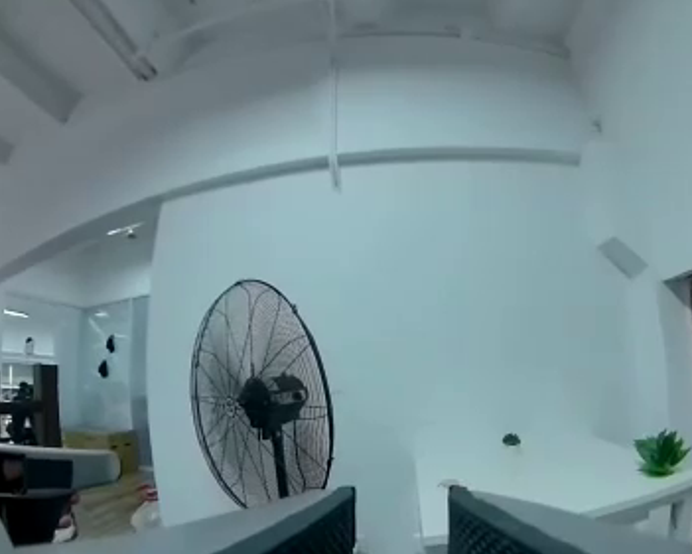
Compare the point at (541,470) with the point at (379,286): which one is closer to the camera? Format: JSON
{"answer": "point at (541,470)"}
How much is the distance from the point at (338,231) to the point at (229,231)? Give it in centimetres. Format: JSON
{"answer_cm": 53.2}
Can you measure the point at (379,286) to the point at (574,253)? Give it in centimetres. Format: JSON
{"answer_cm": 89.6}
